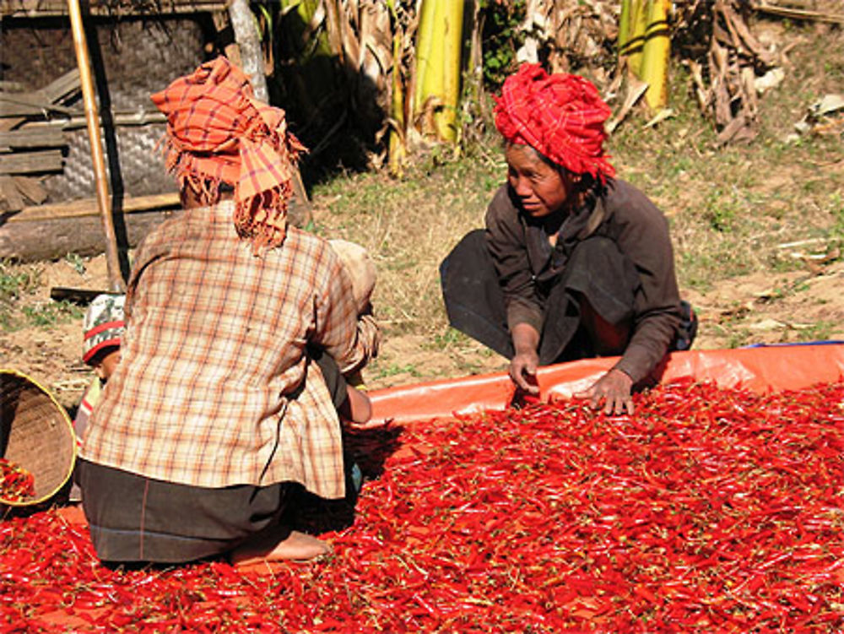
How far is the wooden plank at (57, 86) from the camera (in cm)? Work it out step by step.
Edge pixels: (38, 93), (77, 68)
Actual span ≈ 29.7 cm
Span in pixels = √((77 − 38)² + (93 − 68)²) = 46 px
Focal length ≈ 960 px
Depth = focal length × actual span ÷ span in pixels = 960 × 29.7 ÷ 46 = 619.8 cm
